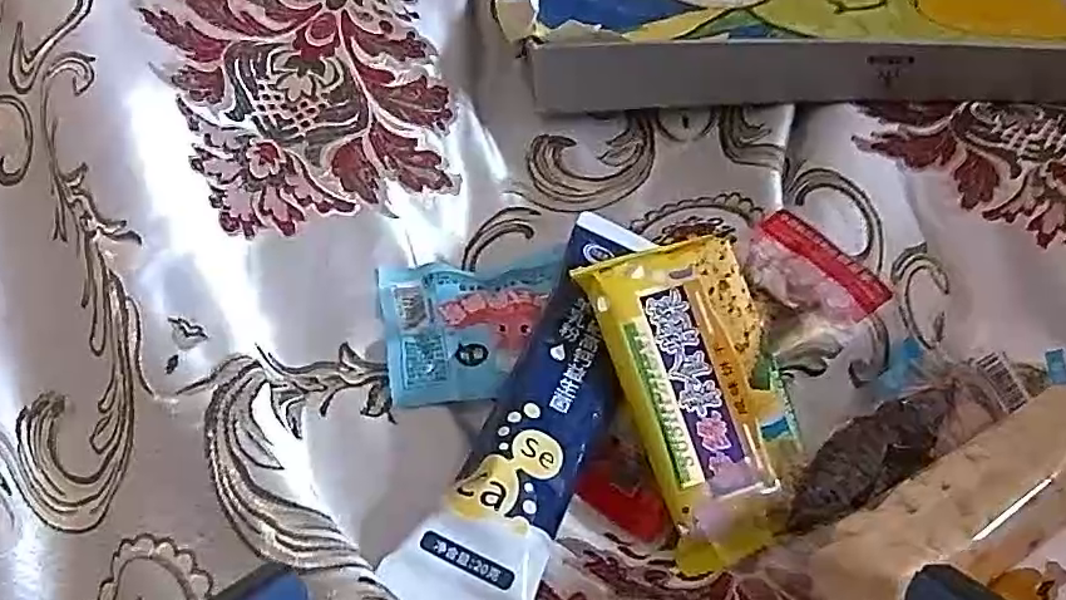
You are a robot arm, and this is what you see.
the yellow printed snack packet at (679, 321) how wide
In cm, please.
Close to 4.8 centimetres.
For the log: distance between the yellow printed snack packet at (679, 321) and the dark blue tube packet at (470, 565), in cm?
Close to 10.6 centimetres.
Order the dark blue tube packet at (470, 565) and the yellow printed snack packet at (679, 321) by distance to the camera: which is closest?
The dark blue tube packet is the nearer one.
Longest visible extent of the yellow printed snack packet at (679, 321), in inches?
It's about 4.2 inches long.
